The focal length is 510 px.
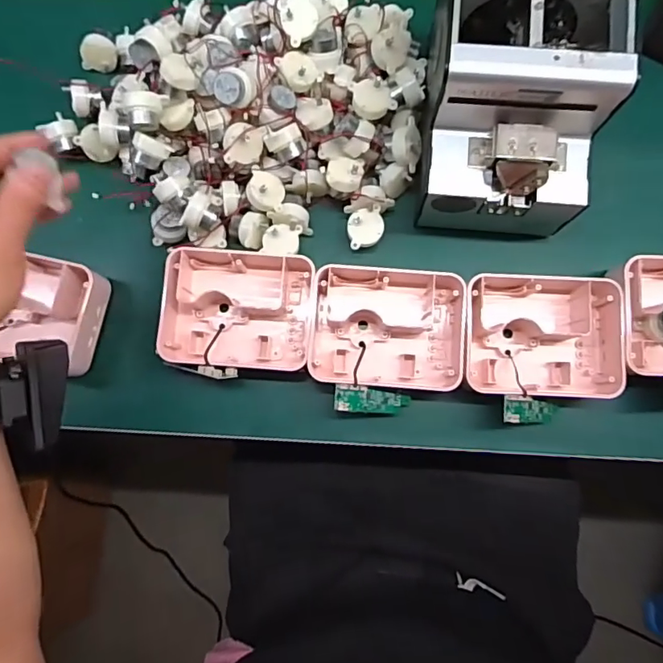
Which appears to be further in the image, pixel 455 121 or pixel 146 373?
pixel 146 373

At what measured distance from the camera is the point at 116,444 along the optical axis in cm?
101.2

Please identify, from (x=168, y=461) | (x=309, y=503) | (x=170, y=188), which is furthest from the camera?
(x=168, y=461)

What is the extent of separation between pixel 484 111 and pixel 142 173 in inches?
11.86

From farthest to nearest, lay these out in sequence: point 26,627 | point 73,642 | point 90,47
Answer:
point 73,642 → point 90,47 → point 26,627

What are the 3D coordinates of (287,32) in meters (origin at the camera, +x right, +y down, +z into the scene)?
(-0.037, -0.254, 0.433)

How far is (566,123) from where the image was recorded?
38.3 cm

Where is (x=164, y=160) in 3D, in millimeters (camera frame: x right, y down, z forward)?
(-149, -153, 456)

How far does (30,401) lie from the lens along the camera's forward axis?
1.074 ft

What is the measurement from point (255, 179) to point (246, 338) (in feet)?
0.456

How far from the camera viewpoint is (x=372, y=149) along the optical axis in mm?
444

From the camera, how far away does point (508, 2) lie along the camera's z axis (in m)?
0.378

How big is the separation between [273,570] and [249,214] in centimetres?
37.2

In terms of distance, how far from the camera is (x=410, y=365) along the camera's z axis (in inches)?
17.53

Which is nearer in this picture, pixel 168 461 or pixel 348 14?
pixel 348 14

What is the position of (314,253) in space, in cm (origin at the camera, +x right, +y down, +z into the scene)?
(-1.6, -7.3, 48.0)

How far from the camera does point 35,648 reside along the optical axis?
0.360 m

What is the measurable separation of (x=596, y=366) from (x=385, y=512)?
27.0 centimetres

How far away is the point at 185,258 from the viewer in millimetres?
441

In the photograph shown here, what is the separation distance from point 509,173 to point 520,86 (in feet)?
0.204

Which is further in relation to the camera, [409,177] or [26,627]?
[409,177]

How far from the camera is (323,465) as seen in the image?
58.6 centimetres

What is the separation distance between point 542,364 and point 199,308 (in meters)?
0.307
